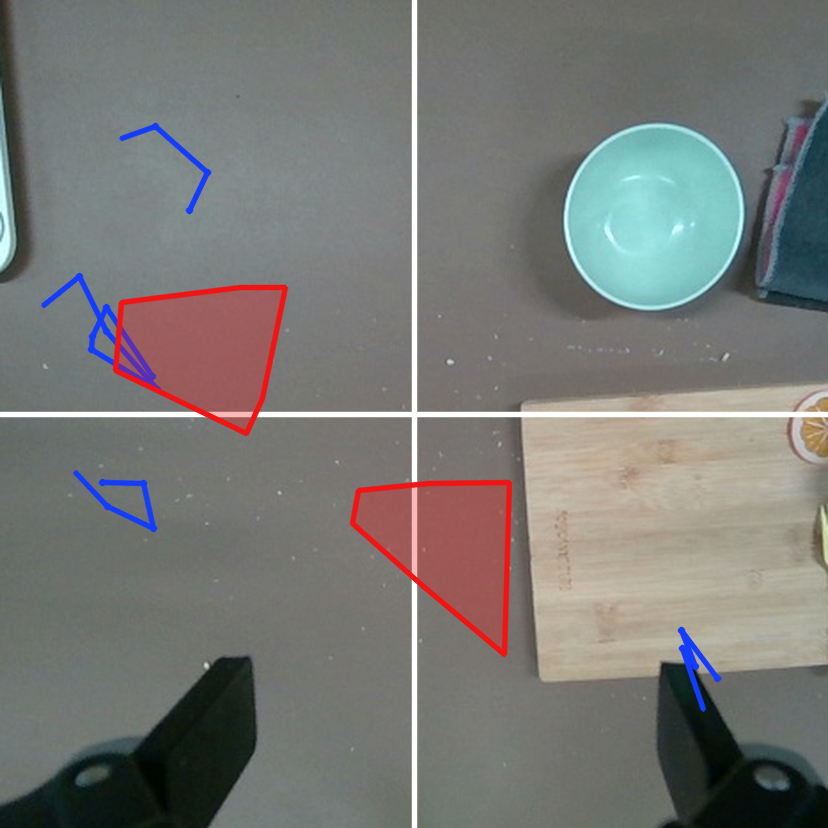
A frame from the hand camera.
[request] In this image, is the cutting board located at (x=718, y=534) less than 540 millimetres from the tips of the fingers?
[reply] Yes
